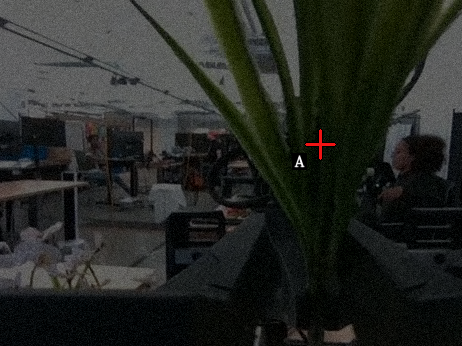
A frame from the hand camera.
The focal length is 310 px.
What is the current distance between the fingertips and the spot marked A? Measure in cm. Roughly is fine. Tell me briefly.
The spot marked A is 4 centimeters away.
